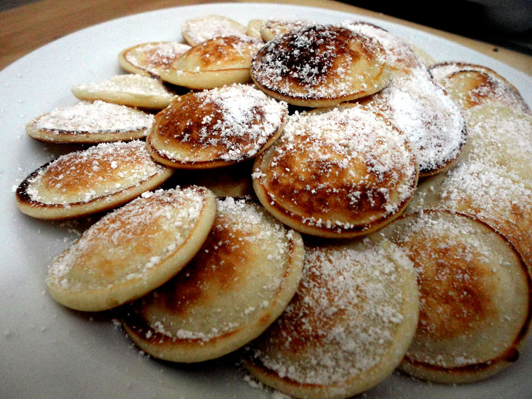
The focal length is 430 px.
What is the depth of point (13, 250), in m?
0.12
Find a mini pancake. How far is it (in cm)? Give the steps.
Location: (221, 288)
Edge pixels: (148, 352), (288, 229)
Size in the image = √((288 - 148)² + (352 - 229)²) = 186 px
Actual size ≈ 4.6 cm
Depth = focal length · actual size / size in the image = 430 · 4.6 / 186 = 10.6 cm
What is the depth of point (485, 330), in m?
0.11
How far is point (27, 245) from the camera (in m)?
0.12
